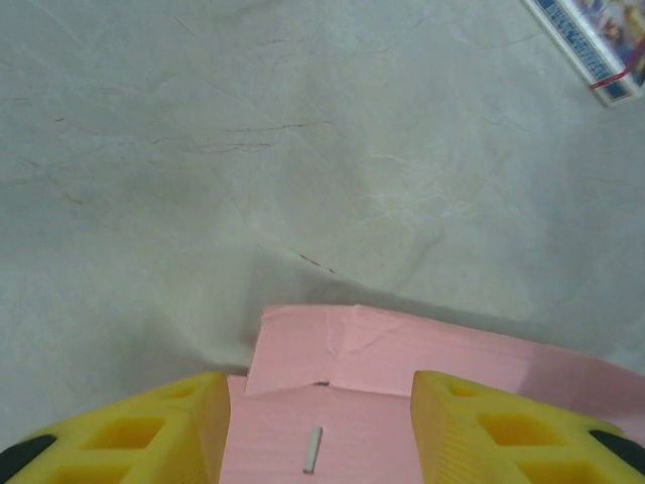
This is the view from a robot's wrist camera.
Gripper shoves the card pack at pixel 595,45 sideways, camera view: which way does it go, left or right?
Right

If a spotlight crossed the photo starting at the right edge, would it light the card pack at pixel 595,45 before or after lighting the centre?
Before

